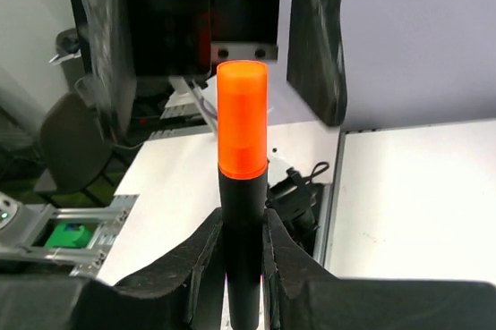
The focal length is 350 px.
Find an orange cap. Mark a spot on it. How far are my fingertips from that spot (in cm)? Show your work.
Where the fingertips would meet: at (244, 216), depth ~ 14.9 cm
Orange cap: at (242, 79), depth ~ 9.8 cm
Ahead = object depth - fingertip depth = 9.8 - 14.9 = -5.1 cm
Right of the fingertips ~ 0.1 cm
Down from the fingertips ~ -4.5 cm
Distance = sqrt(ahead**2 + right**2 + down**2) = sqrt((-5.1)**2 + 0.1**2 + (-4.5)**2) = 6.8 cm
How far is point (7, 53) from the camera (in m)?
2.26
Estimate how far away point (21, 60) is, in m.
2.33
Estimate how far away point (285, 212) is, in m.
0.56
